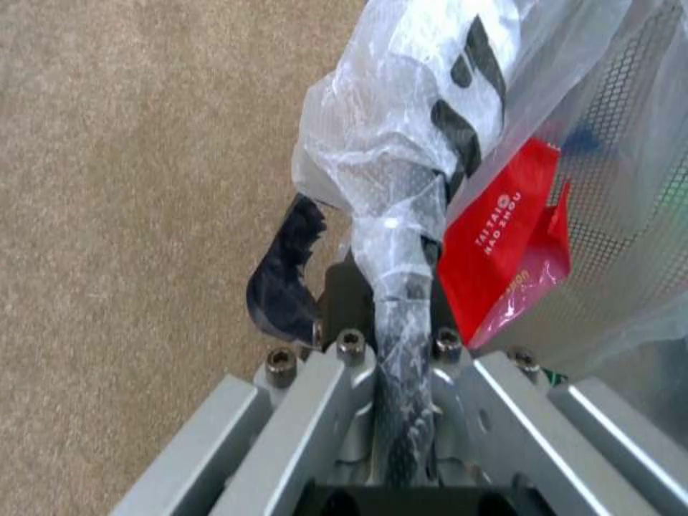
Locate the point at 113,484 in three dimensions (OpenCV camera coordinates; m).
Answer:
(-0.200, 0.147, 0.301)

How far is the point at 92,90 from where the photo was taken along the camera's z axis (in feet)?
1.255

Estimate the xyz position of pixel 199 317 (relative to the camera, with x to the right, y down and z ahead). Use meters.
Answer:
(-0.145, 0.043, 0.352)

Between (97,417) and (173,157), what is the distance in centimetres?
20.9

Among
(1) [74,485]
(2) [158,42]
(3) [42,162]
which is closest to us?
(1) [74,485]

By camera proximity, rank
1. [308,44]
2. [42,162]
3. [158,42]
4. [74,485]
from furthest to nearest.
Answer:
[308,44]
[158,42]
[42,162]
[74,485]

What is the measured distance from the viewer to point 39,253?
0.331m

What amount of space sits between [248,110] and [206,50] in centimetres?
8.0

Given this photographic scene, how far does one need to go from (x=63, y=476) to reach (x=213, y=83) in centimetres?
33.5

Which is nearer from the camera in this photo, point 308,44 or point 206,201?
point 206,201

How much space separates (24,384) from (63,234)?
107 millimetres

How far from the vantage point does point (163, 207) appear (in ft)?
1.215

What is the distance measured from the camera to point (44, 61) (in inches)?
14.87

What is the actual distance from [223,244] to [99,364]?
5.51 inches

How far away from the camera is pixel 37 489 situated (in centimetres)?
28.8

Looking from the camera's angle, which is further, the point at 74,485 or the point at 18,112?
the point at 18,112

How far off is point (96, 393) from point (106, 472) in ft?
0.173

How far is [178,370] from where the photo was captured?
335 millimetres

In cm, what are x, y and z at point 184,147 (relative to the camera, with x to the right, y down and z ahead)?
(-17.9, -9.6, 39.2)

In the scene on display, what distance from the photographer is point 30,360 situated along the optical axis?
12.14 inches

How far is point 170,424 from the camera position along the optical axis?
0.323 meters

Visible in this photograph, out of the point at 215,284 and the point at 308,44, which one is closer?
the point at 215,284

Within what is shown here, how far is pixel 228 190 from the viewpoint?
15.44 inches
